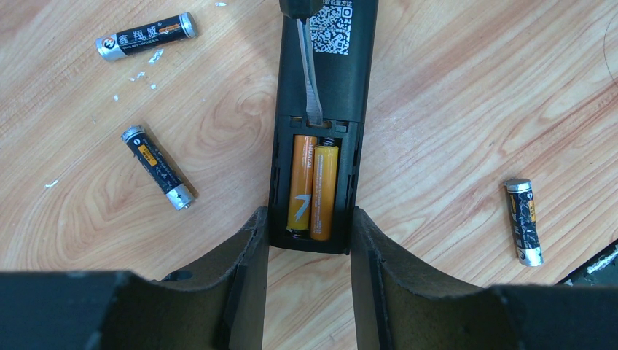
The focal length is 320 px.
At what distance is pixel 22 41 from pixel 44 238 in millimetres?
92

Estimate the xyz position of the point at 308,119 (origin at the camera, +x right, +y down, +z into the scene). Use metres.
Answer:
(-0.002, -0.025, 0.133)

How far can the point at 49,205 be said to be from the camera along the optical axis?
0.150m

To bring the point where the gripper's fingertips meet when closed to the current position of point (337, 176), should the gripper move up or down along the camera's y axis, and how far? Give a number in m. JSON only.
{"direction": "up", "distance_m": 0.018}

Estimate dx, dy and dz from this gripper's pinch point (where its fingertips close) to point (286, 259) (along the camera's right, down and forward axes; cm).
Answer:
(-1.3, 2.3, 0.6)

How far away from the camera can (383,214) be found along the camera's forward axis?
0.154m

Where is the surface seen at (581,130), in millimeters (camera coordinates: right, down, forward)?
(130, -23, 152)

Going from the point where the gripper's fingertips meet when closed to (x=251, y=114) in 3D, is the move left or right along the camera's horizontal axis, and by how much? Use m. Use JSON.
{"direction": "left", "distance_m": 0.028}

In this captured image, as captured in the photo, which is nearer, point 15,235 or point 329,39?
point 329,39

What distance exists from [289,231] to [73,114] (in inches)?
4.51

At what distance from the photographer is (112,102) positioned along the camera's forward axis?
0.145m

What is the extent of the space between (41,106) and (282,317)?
0.153m

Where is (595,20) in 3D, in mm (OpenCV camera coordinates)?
(132, -73, 146)

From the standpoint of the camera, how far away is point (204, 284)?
66mm

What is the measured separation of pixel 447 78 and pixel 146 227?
0.161 metres

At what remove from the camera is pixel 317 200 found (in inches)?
5.40

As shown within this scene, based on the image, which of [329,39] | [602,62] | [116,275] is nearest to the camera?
[116,275]

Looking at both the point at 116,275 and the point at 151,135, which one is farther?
the point at 151,135

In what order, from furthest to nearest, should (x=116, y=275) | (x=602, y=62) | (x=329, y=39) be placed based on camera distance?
(x=602, y=62) > (x=329, y=39) > (x=116, y=275)

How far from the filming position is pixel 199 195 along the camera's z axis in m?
0.151

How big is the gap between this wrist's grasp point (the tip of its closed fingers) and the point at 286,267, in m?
0.031

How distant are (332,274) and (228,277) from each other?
0.092 meters

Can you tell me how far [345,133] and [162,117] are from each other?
3.37 inches

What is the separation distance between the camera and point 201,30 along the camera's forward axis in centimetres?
14.3

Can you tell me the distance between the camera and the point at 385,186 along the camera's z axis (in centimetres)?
15.3

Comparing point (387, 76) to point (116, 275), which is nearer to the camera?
point (116, 275)

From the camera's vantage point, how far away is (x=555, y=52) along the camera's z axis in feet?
0.483
